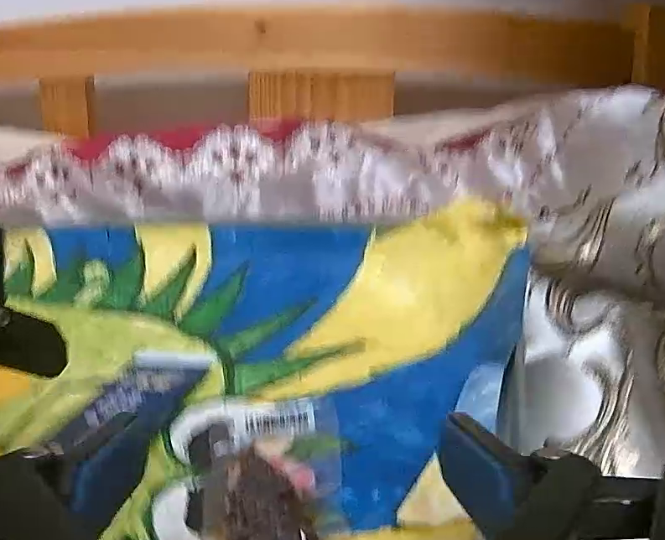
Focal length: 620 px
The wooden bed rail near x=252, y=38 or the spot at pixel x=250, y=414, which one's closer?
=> It's the spot at pixel x=250, y=414.
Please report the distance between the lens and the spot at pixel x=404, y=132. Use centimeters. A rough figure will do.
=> Depth: 45 centimeters.
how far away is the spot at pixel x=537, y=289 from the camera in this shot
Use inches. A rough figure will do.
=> Close to 10 inches.
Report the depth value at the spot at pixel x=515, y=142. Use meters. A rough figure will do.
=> I'd say 0.42 meters.
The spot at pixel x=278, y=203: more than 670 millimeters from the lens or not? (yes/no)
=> No
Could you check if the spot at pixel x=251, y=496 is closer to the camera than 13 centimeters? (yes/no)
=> No
